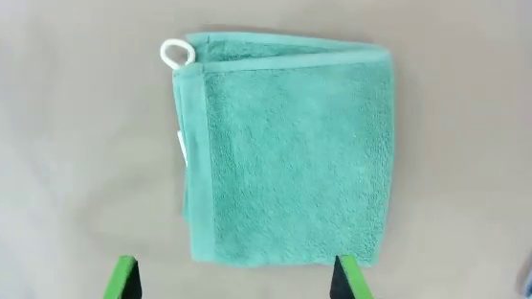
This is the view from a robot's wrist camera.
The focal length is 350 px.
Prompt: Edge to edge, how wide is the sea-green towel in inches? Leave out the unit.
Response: 6.9

